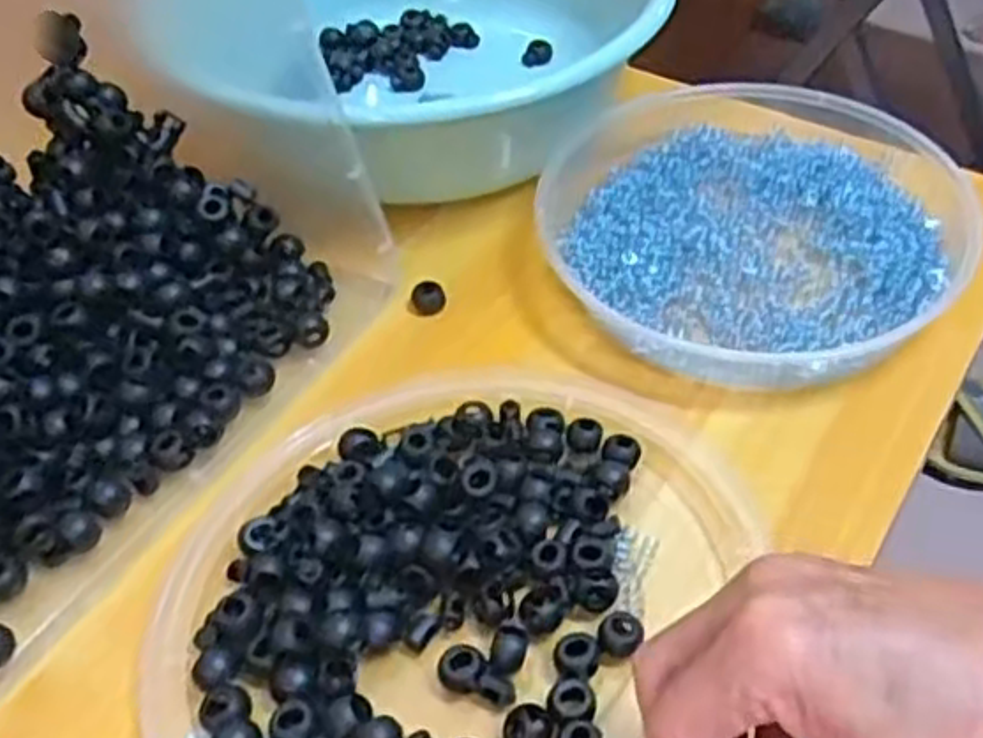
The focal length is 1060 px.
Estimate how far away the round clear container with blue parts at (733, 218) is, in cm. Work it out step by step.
Opposite edges: (538, 237), (982, 237)
Real size ≈ 24.4 cm
Apparent size = 982 − 538 = 444 px
Distance = focal length × real size / apparent size = 1060 × 24.4 / 444 = 58.3 cm
